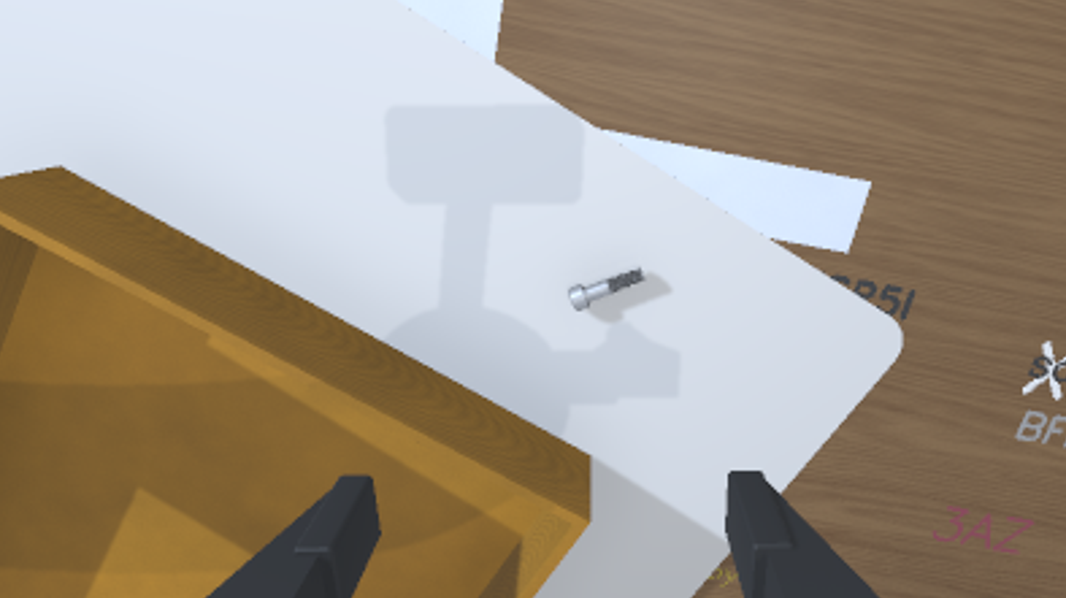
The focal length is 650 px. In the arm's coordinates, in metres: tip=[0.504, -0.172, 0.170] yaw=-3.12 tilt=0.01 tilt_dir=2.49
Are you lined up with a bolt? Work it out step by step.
Bolt: at (601, 288)
Spot straight below the gripper: (570, 284)
Offset right in the picture ≈ 0.012 m
Offset up in the picture ≈ 0.001 m
Picture right, in the arm's axes = (cos(yaw), sin(yaw)) = (cos(-3.12), sin(-3.12)) = (-1.000, -0.022)
Picture up, in the arm's axes = (-sin(yaw), cos(yaw)) = (0.022, -1.000)
Move = offset right × picture right + offset up × picture up = 0.012 × (-1.000, -0.022) + 0.001 × (0.022, -1.000) = (-0.012, -0.001) m
New position = tip + move = (0.504, -0.172) + (-0.012, -0.001) = (0.492, -0.173) m
Distance to move = √((-0.012)² + (-0.001)²) = 0.012 m
Lined up (within 0.02 m)? 0.012 < 0.02, so yes
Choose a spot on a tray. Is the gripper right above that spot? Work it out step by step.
Tray: at (158, 483)
Spot straight below the gripper: (570, 284)
Offset right in the picture ≈ -0.174 m
Offset up in the picture ≈ -0.082 m
Picture right, in the arm's axes = (cos(yaw), sin(yaw)) = (cos(-3.12), sin(-3.12)) = (-1.000, -0.022)
Picture up, in the arm's axes = (-sin(yaw), cos(yaw)) = (0.022, -1.000)
Move = offset right × picture right + offset up × picture up = -0.174 × (-1.000, -0.022) + (-0.082) × (0.022, -1.000) = (0.172, 0.086) m
New position = tip + move = (0.504, -0.172) + (0.172, 0.086) = (0.676, -0.086) m
Distance to move = √(0.172² + 0.086²) = 0.192 m
Lined up (within 0.02 m)? 0.192 ≥ 0.02, so no
